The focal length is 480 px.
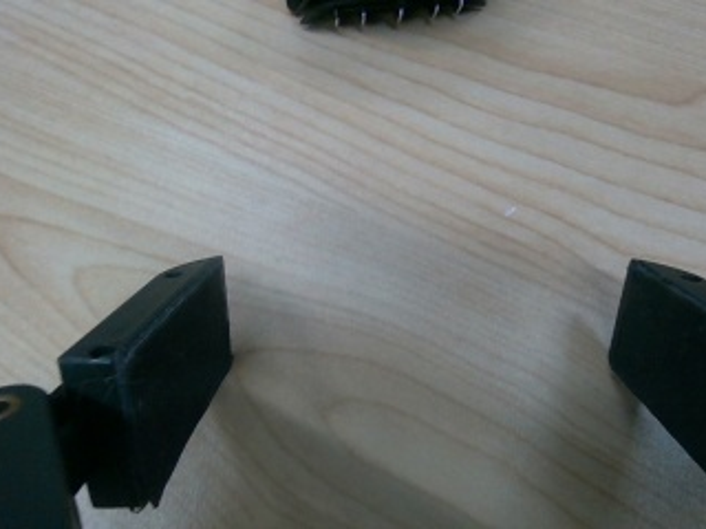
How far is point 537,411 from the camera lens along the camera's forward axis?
0.309 ft

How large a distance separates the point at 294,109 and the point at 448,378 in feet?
0.28

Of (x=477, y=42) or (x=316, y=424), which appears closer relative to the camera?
(x=316, y=424)

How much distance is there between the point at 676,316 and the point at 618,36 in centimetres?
11.3

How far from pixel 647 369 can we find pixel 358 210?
0.07 meters

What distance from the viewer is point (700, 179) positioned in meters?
0.12

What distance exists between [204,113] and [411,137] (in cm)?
5.8

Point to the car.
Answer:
(391,9)

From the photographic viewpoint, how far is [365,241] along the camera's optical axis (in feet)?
0.37

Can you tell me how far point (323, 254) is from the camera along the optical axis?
0.11 metres

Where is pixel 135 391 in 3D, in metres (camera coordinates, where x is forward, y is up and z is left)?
(0.062, -0.016, 0.028)

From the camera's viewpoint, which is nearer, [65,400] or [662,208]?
[65,400]

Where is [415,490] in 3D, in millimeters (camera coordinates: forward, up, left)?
(89, -42, -12)

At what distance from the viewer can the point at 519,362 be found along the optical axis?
99 millimetres

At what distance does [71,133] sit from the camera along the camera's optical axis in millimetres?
134

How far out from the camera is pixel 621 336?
0.09 metres

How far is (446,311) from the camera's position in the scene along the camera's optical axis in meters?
0.10

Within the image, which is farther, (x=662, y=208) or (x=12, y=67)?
(x=12, y=67)
